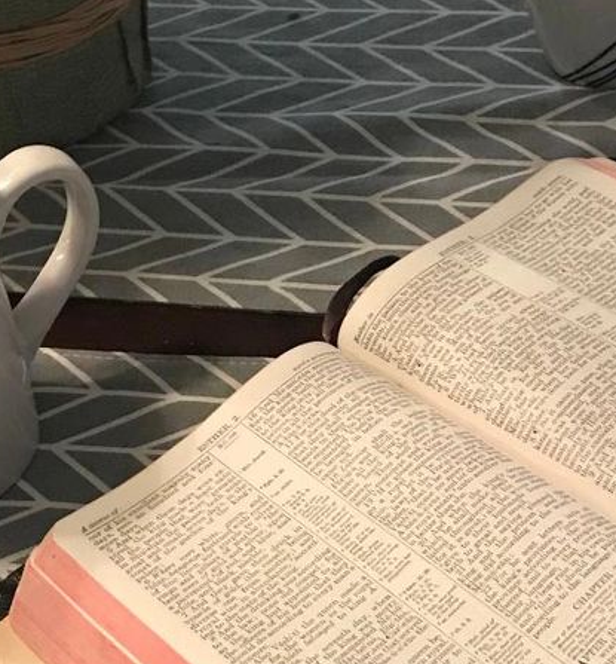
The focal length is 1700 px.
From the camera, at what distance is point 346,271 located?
2.47ft

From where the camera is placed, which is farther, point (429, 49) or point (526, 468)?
point (429, 49)

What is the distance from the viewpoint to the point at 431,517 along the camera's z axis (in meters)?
0.60

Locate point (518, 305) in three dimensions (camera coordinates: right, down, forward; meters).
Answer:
(0.09, -0.01, 0.69)

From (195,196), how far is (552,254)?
0.18m

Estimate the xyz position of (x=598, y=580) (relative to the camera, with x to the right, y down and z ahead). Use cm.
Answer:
(10, 8, 57)

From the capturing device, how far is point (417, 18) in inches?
35.5

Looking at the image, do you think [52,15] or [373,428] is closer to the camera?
[373,428]

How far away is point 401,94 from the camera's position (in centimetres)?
85

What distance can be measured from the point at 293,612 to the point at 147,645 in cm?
5

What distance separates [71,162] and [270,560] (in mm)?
173

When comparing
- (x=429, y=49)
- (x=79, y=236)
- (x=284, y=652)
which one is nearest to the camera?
(x=284, y=652)

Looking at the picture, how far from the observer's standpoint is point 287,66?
34.7 inches

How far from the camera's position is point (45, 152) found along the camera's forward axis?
65 cm

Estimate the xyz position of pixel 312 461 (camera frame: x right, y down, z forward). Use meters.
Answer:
(0.00, 0.05, 0.63)

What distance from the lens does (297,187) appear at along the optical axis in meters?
0.81

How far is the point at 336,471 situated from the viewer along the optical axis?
0.62m

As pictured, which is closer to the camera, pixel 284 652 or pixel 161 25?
pixel 284 652

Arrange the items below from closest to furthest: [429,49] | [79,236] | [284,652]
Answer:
[284,652]
[79,236]
[429,49]

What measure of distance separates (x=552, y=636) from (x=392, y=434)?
4.2 inches

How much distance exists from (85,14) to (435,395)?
250 millimetres

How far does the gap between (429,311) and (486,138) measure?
155mm

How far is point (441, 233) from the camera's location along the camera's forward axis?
2.50 ft
